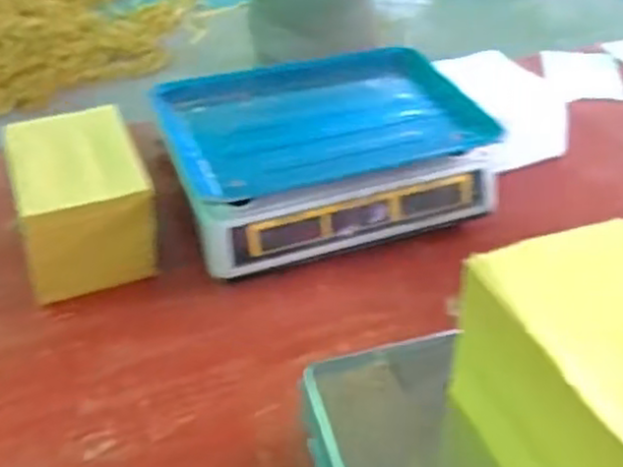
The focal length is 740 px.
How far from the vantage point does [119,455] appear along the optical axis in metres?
0.589

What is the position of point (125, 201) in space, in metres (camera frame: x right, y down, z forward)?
(-0.168, -0.030, 0.674)

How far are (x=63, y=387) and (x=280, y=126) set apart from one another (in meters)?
0.348

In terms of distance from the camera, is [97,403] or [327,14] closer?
[97,403]

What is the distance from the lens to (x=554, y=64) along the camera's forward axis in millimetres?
1098

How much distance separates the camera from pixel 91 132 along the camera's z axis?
2.422 ft

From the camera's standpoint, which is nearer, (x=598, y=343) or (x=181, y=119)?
(x=598, y=343)

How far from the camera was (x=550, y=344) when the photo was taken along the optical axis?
0.385 meters

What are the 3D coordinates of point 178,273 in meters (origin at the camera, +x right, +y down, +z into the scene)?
(-0.134, 0.041, 0.753)

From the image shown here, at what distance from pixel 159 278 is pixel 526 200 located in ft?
1.350

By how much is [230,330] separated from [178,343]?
1.91 inches

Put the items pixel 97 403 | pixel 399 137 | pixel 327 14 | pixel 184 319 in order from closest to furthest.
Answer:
pixel 97 403
pixel 184 319
pixel 399 137
pixel 327 14

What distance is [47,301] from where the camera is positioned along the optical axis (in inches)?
27.85

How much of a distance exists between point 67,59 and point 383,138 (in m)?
2.235

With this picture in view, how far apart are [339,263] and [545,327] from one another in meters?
0.372

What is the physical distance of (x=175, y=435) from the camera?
60.4 centimetres

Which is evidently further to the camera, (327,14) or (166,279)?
(327,14)

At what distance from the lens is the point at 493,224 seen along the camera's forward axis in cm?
78.7

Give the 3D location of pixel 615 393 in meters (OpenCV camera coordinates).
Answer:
(0.151, 0.080, 0.361)

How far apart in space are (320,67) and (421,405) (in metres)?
0.513

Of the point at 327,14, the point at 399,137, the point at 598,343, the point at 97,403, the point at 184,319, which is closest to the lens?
the point at 598,343

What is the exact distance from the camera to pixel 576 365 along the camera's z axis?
37.6 cm

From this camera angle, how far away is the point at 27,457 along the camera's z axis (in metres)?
0.592
